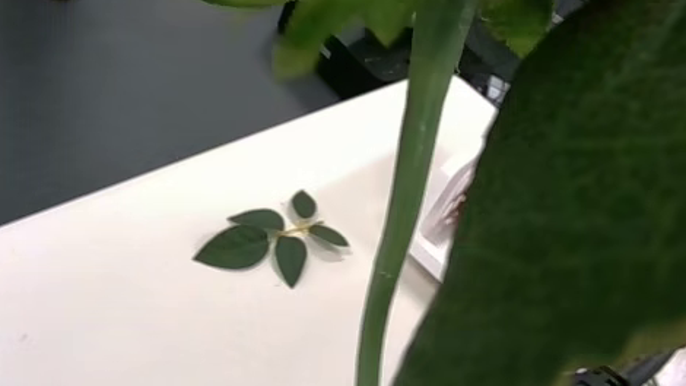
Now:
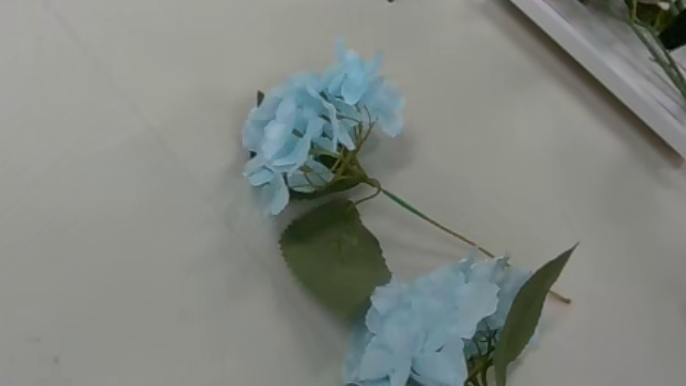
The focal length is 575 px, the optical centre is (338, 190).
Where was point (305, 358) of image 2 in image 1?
out of view
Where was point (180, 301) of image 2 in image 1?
out of view
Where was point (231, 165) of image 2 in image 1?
out of view
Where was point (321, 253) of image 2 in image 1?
out of view
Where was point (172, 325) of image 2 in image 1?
out of view
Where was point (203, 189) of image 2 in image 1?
out of view
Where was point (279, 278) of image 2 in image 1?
out of view
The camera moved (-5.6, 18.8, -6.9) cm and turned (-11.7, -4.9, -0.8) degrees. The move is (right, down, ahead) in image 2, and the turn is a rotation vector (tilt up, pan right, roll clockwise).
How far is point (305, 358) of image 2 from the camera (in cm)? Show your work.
Match in image 1: out of view, so can't triangulate
Depth: about 39.3 cm
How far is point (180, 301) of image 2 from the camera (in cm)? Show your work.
Match in image 1: out of view, so can't triangulate
Depth: about 38.5 cm
